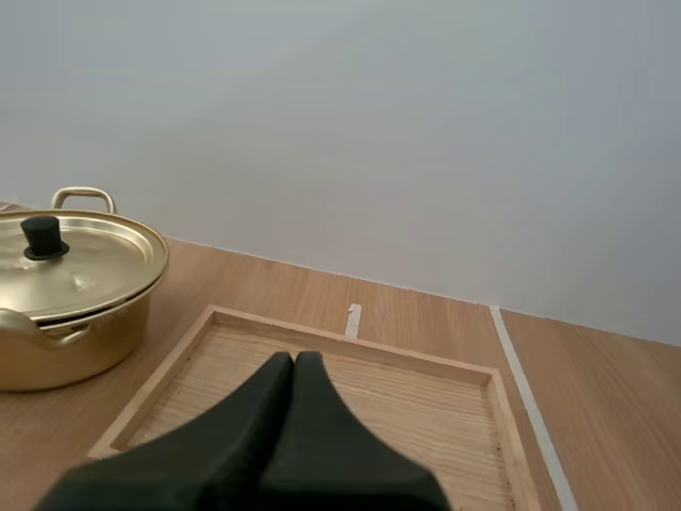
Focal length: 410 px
How far is the tray seen at (x=427, y=399) from where the picture was taken (m)?
=> 0.329
Please report the distance between the lens and the pot seen at (x=69, y=287). (in m)
=> 0.276
For this image, determine the depth of pixel (x=425, y=138). (in m)
=> 0.425
